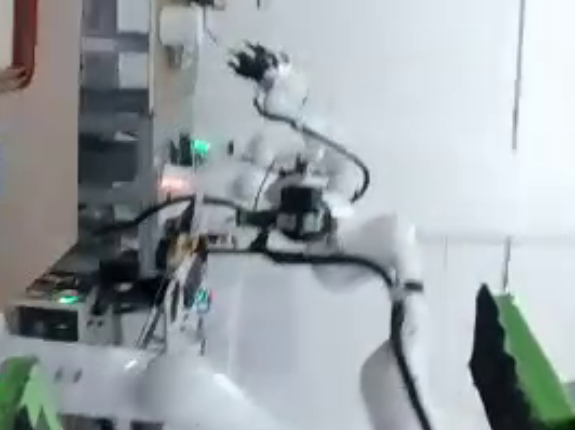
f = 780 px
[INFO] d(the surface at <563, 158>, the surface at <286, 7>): 6.3 ft
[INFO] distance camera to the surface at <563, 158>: 15.2 ft
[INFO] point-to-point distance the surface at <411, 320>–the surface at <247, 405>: 0.9 ft
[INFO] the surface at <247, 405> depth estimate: 3.5 ft
